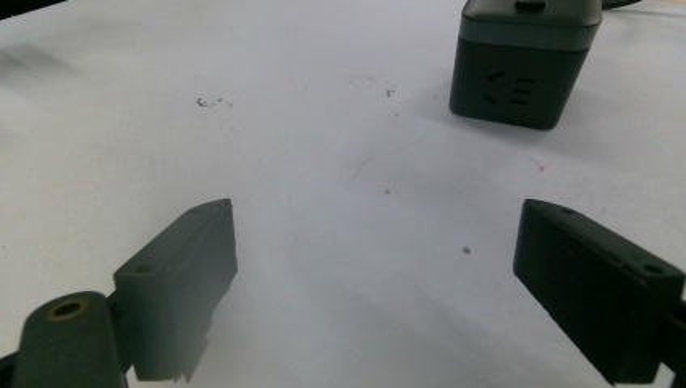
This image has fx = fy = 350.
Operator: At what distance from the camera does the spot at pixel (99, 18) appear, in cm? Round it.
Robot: about 38 cm
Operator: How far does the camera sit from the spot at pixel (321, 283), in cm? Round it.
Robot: about 14 cm
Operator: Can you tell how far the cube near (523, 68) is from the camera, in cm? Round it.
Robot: about 17 cm
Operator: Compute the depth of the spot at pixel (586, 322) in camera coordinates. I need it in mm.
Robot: about 74 mm
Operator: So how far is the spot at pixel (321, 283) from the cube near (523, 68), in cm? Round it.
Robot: about 14 cm
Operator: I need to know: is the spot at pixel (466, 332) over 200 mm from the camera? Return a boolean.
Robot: false
